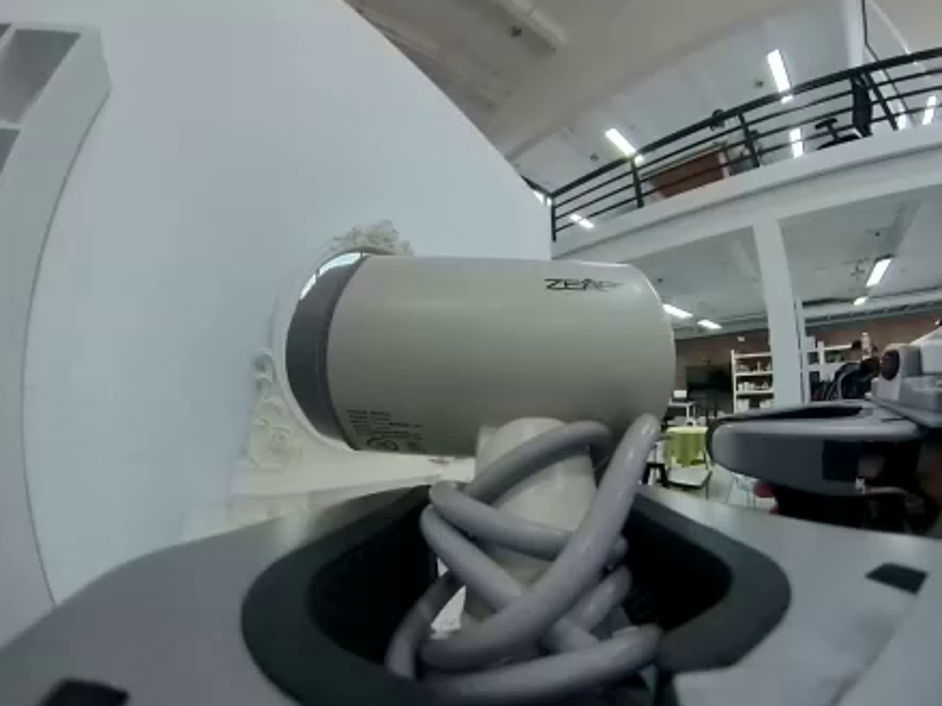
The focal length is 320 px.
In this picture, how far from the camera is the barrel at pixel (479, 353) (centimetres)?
9.7 cm
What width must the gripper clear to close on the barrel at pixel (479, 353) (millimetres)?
61 mm
